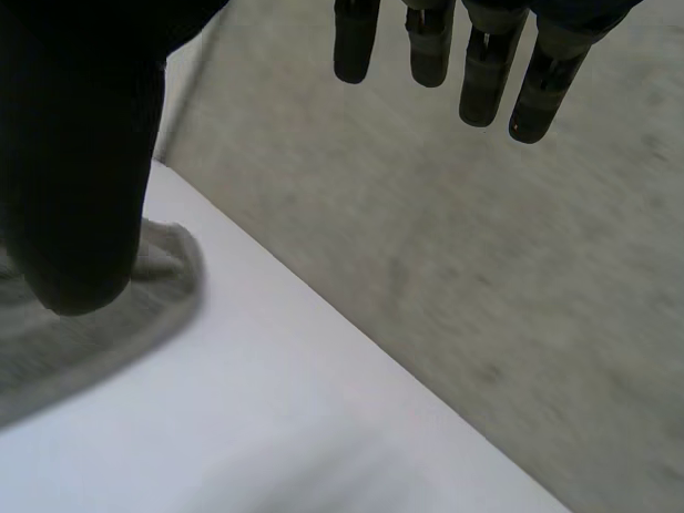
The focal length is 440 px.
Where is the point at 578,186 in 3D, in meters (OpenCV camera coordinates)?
(0.282, -0.084, 0.520)

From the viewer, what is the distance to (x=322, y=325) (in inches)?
24.63

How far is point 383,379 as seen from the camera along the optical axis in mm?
574

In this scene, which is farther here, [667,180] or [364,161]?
[364,161]

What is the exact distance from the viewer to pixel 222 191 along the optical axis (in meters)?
0.838

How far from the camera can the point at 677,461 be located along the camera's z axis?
46.3 cm

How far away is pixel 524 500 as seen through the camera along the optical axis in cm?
48.8

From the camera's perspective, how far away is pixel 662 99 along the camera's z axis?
47.9cm

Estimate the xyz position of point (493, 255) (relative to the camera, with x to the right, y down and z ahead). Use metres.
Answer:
(0.198, -0.002, 0.570)

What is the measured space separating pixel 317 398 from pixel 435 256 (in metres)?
0.258

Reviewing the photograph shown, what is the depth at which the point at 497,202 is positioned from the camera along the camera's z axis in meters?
0.570

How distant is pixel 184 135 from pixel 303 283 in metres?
0.436

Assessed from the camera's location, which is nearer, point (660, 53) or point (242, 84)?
point (660, 53)

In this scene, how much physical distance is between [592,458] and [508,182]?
0.343 m

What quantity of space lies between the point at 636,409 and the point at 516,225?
245 millimetres

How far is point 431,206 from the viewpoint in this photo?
0.616 meters

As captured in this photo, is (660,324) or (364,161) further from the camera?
(364,161)

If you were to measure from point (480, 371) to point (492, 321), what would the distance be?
68 millimetres

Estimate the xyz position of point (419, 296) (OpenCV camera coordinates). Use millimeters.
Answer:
(110, 57, 623)

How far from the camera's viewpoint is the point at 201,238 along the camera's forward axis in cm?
68.6

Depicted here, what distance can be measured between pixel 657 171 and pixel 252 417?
1.652 ft
